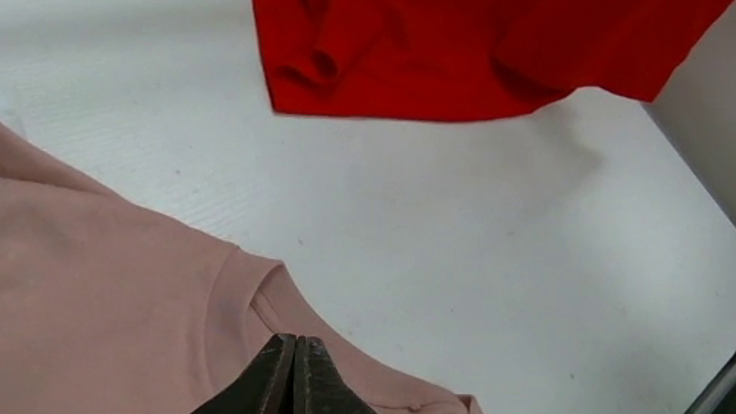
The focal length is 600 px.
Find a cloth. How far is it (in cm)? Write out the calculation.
Location: (399, 12)
Opposite edges: (256, 14), (720, 14)
Size in the image = 720 − 256 = 464 px
Actual size ≈ 33.1 cm
Distance = focal length × actual size ÷ size in the image = 600 × 33.1 ÷ 464 = 42.8 cm
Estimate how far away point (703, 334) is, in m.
0.486
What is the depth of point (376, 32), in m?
0.457
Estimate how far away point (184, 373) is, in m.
0.296
